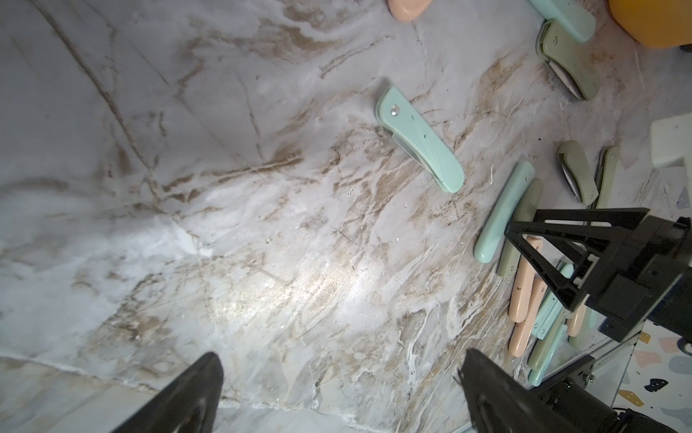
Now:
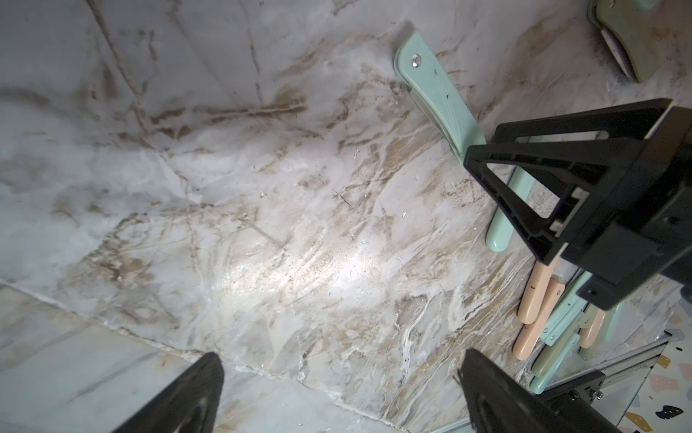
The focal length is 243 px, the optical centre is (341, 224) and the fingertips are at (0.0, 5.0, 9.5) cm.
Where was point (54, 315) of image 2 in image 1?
[75, 382]
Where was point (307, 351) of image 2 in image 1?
[319, 379]
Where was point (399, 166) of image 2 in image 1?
[389, 197]
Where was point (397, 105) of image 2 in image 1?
[382, 145]
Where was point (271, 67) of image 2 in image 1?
[269, 128]
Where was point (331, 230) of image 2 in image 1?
[333, 263]
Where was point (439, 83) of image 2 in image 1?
[417, 126]
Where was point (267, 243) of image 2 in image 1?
[275, 283]
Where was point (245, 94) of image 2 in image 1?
[248, 155]
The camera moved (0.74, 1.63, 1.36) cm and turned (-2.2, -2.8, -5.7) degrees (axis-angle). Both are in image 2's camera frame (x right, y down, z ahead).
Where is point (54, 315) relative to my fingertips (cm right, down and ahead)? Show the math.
Match in image 1: (75, 382)
Lens distortion: small
Corrected for the turn = (75, 382) rotated by (2.2, 2.8, 5.7) degrees = (92, 337)
Shift in x = 92 - 54 = 38 px
Pixels from centre = 92 - 341 = -249 px
Depth = (focal length * move right - pixels from centre * move ahead) / shift = (243 * 0.74 - (-249) * 1.36) / 38 = (179.82 - (-338.64)) / 38 = 518.46 / 38 = 13.6 cm
Right of the camera ≈ -16.1 cm
Down from the camera ≈ 4.8 cm
Offset = (right, down, depth) - fingertips = (-16.1, 4.8, 13.6) - (0.0, 5.0, 9.5) = (-16.1, -0.2, 4.1) cm
Between the fingers? no
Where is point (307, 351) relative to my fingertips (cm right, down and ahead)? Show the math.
Match in image 1: (319, 379)
Lens distortion: small, but non-square pixels can throw off triangulation
Depth ≈ 19.7 cm
Right of the camera ≈ -2.7 cm
Down from the camera ≈ 9.6 cm
Offset = (right, down, depth) - fingertips = (-2.7, 9.6, 19.7) - (0.0, 5.0, 9.5) = (-2.7, 4.6, 10.2) cm
Between the fingers? no
